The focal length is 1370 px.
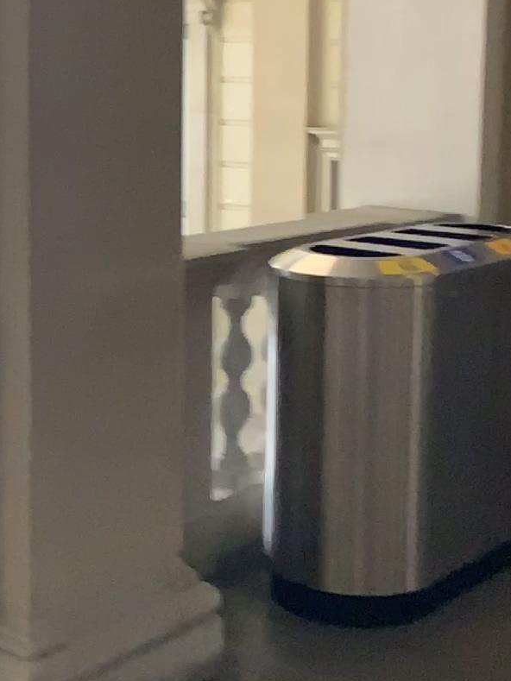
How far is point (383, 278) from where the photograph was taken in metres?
3.74

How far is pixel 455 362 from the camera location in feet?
13.0

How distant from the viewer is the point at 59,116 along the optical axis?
308cm

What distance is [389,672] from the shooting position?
12.0ft

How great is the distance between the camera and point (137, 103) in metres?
3.17

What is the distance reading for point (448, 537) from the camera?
13.5 ft

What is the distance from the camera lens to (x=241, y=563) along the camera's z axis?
14.5 ft

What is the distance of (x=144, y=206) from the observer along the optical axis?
3224 millimetres

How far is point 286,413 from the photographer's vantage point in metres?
4.17
